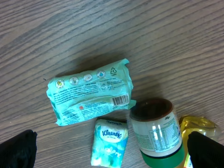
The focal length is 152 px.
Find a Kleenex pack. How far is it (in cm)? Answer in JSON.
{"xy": [109, 149], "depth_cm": 23.7}
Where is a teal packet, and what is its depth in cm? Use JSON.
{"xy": [90, 97], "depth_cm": 21.8}
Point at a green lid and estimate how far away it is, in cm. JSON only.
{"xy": [164, 160], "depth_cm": 20.7}
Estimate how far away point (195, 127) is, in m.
0.24
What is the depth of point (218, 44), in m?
0.24
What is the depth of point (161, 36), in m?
0.23
